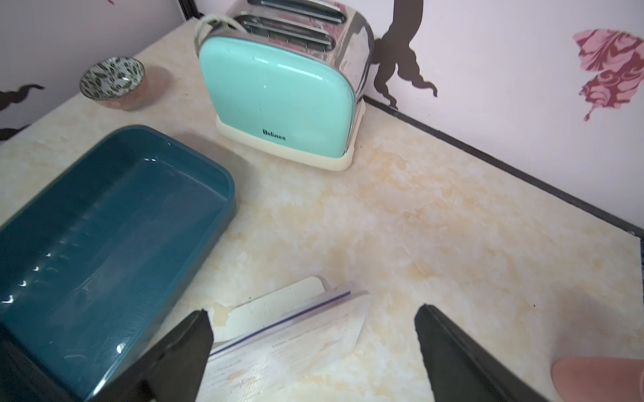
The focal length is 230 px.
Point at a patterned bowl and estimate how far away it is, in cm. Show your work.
Pixel: (112, 82)
Edges: (81, 78), (147, 85)
Apparent size = √((147 - 81)² + (85 - 78)²) = 66 px
Physical size ≈ 12.8 cm
Depth = focal length × physical size / apparent size = 230 × 12.8 / 66 = 44.6 cm
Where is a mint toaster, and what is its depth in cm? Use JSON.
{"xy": [285, 53], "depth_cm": 29.1}
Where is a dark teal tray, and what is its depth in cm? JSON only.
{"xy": [106, 246], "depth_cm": 36.2}
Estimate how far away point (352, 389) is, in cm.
30.1
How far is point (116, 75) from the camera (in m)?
0.489
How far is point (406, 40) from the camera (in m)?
0.439
